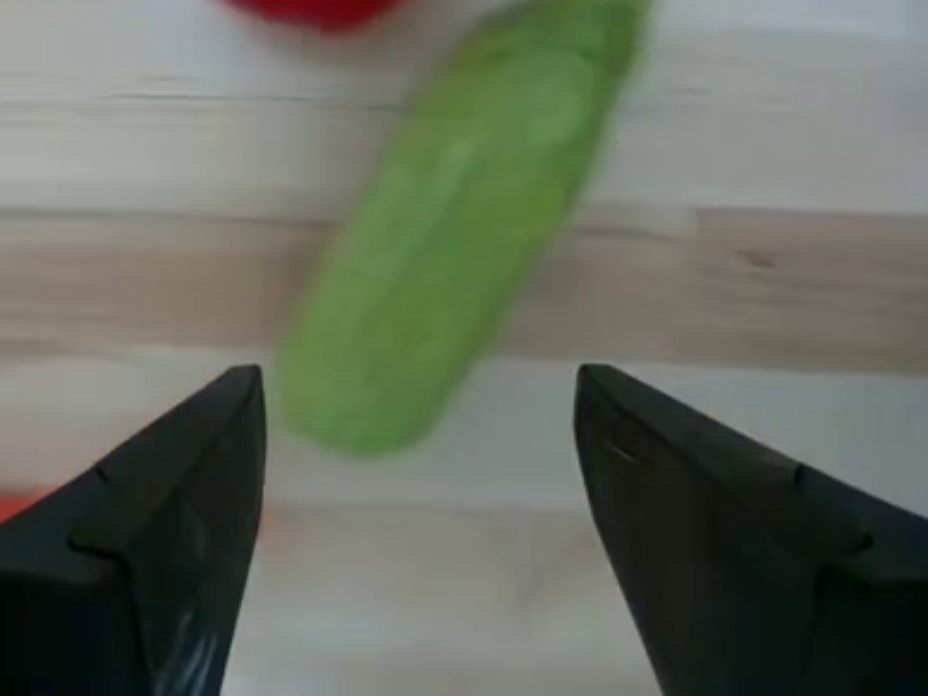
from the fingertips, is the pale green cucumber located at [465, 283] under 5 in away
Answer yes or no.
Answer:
yes
